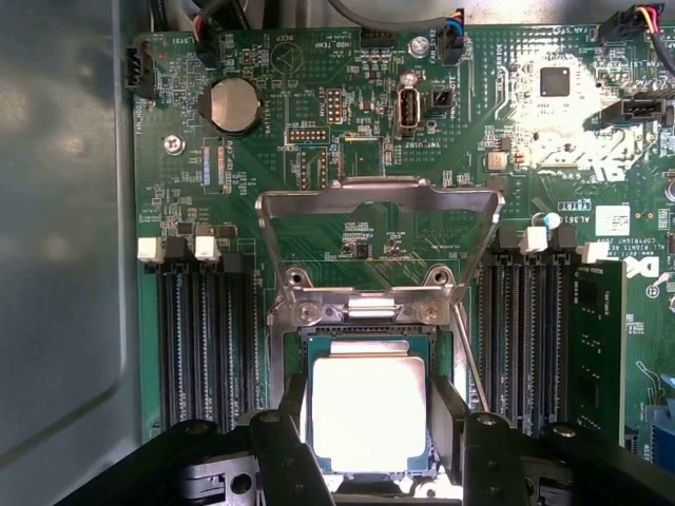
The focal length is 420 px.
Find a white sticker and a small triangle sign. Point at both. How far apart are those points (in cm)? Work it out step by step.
White sticker: pixel (612, 218), depth: about 15.9 cm
Small triangle sign: pixel (284, 58), depth: about 16.0 cm
Gap across the image: about 14.1 cm
Depth gap = 16.0 - 15.9 = 0.1 cm
Total distance = sqrt(gap across the image^2 + depth gap^2) = sqrt(14.1^2 + 0.1^2) = 14.1 cm
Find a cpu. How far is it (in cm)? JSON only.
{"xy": [370, 412], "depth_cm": 15.6}
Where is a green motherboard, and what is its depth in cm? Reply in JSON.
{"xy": [370, 159], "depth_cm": 16.1}
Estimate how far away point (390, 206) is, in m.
0.161
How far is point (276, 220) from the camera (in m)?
0.162
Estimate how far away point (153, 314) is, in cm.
16.2
